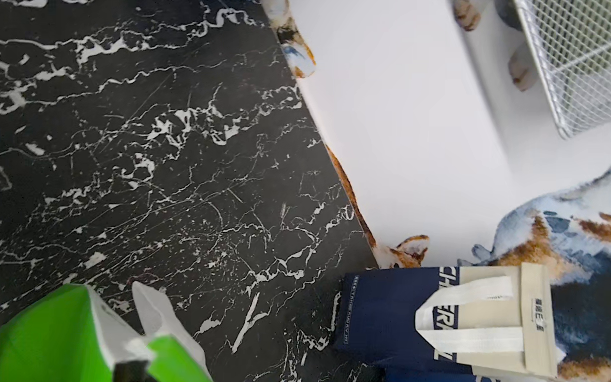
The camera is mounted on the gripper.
Prompt: Tell me if the point at (x=301, y=288) is farther away than the point at (x=454, y=307). Return a boolean.
Response: true

Prompt: How far is the point at (x=9, y=18) from me, looking through this camera (centimetres)?
Response: 33.3

Prompt: Is it the point at (x=182, y=236) or the point at (x=588, y=111) that's closer to the camera?
Response: point at (x=588, y=111)

